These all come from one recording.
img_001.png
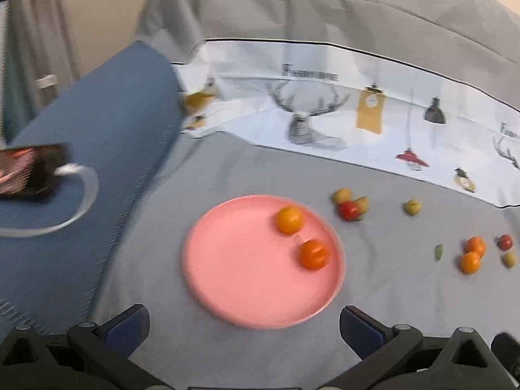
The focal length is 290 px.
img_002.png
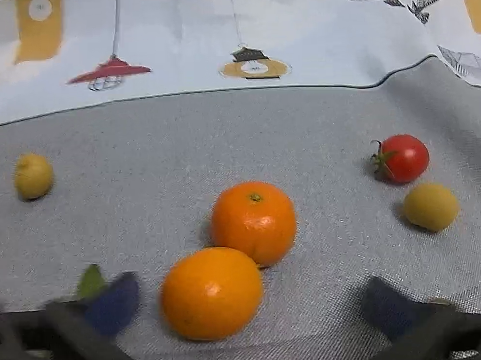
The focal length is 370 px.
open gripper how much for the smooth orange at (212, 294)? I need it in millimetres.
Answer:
Around 38mm
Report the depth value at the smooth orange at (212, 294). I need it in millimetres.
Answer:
Around 122mm
